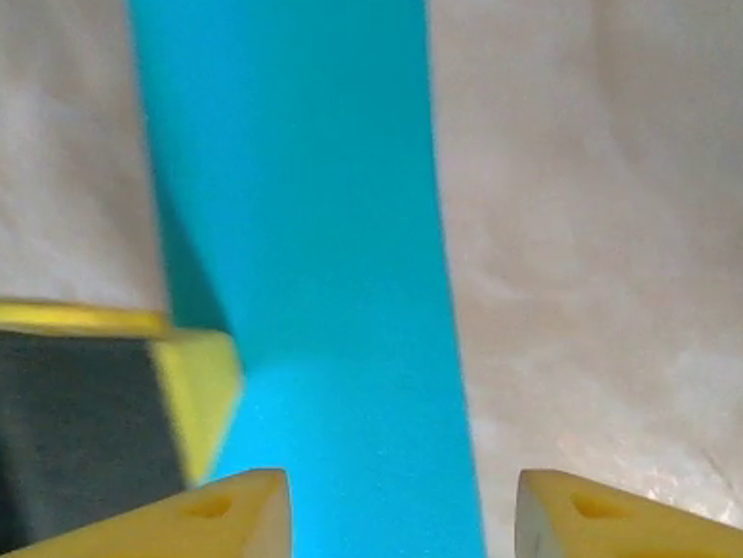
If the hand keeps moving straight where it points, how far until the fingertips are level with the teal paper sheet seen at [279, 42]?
roughly 4.4 inches

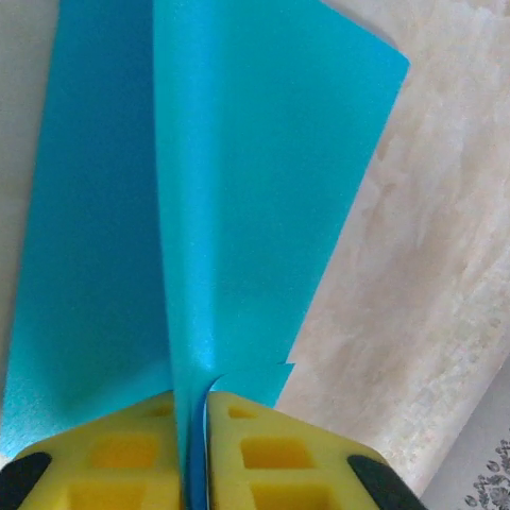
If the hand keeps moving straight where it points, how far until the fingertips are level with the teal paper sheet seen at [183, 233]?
roughly 0.6 inches

